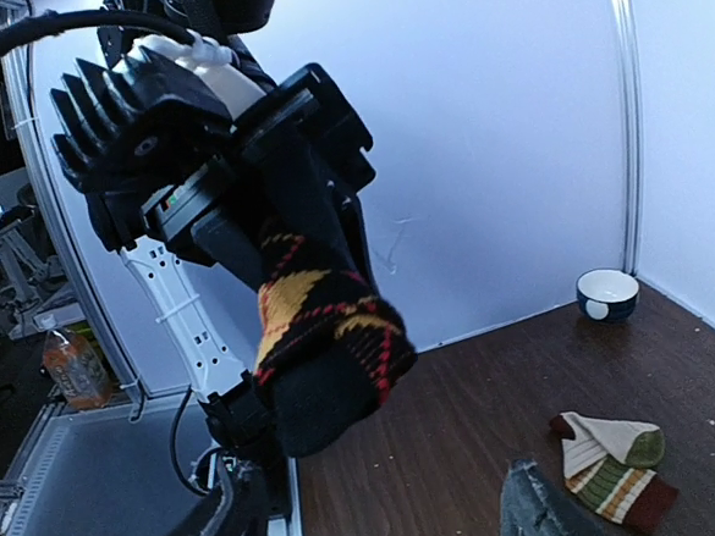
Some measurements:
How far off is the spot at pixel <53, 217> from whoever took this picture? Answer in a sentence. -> The camera's distance to the spot at pixel <53, 217> comes out to 20.7in.
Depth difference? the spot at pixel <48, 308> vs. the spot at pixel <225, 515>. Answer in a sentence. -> The camera's distance to the spot at pixel <48, 308> is greater than its distance to the spot at pixel <225, 515> by 22.9in.
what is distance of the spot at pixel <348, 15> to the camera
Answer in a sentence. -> The picture puts the spot at pixel <348, 15> at a depth of 20.6in.
